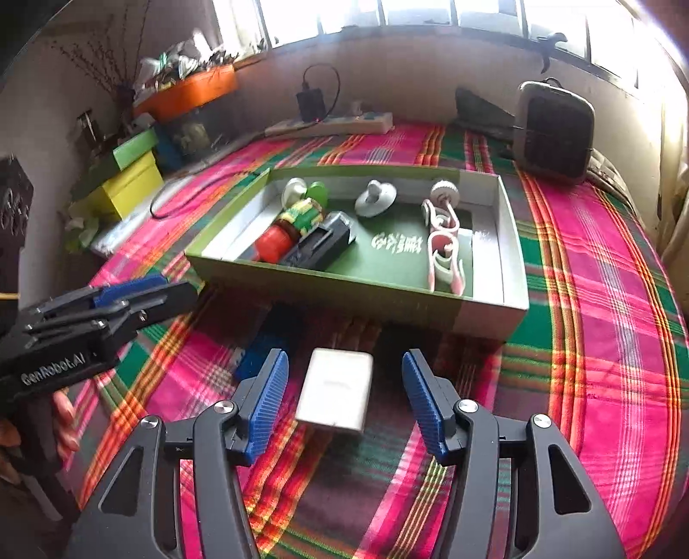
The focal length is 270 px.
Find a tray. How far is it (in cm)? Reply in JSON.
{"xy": [358, 293], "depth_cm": 14.6}
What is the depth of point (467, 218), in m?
0.211
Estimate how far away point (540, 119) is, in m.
0.208
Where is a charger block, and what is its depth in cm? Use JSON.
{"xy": [335, 394], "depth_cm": 11.8}
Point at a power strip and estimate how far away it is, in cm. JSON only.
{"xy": [332, 125], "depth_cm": 41.9}
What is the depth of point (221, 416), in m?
0.071
